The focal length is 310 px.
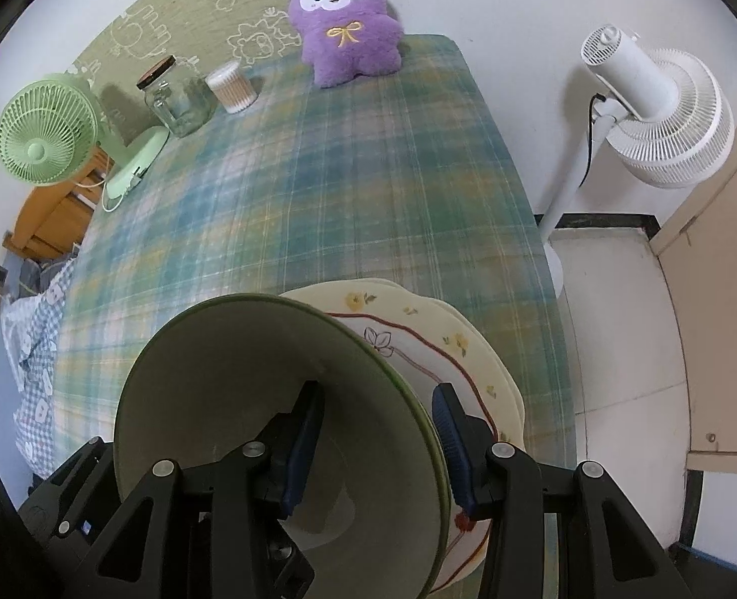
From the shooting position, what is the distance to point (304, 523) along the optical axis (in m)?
0.116

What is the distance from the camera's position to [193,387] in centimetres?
11.2

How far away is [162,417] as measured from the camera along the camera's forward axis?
0.104 metres

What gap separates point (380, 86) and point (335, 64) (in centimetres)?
6.9

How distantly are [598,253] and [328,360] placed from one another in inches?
46.17

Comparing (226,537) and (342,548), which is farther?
(342,548)

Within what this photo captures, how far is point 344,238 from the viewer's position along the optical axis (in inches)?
9.87

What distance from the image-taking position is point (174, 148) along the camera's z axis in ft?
1.317

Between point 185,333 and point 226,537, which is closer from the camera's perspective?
point 226,537

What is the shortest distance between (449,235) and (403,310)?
0.090 meters

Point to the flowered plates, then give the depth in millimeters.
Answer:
[460,365], 156 millimeters

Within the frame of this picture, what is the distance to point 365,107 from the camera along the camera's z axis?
12.24 inches

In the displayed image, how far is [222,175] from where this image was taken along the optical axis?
12.88 inches

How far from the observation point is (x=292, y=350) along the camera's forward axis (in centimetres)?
10.6

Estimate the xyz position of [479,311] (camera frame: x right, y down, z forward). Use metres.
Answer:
(0.077, 0.008, 0.206)

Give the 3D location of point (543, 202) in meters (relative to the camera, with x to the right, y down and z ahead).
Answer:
(0.546, -0.310, 0.827)

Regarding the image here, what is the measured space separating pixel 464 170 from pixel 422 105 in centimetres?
11.4

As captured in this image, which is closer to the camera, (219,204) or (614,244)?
(219,204)
